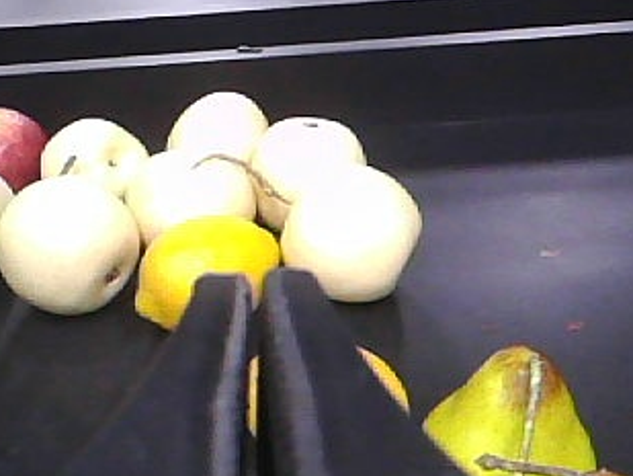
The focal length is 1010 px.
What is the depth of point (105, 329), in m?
0.61
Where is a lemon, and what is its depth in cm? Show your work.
Pixel: (199, 247)
Opposite edges: (138, 289), (275, 241)
Size in the image = sqrt((275 - 138)**2 + (289 - 241)**2) = 145 px
True size ~ 8.5 cm
Depth = focal length * true size / size in the image = 1010 * 8.5 / 145 = 59.2 cm
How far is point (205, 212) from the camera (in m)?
0.62
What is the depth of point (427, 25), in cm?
92.1
